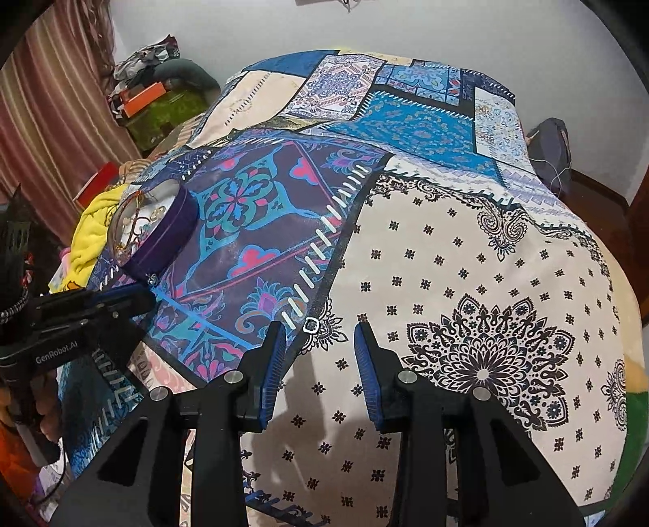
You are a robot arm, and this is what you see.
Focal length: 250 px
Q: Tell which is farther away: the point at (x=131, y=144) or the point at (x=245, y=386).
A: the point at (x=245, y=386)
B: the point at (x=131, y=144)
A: B
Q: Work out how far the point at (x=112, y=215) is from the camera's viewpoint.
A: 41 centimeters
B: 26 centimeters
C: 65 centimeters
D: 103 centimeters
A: A
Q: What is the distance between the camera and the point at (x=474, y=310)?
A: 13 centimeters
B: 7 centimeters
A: A
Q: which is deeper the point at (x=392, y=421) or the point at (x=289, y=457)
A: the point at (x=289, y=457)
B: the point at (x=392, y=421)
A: A
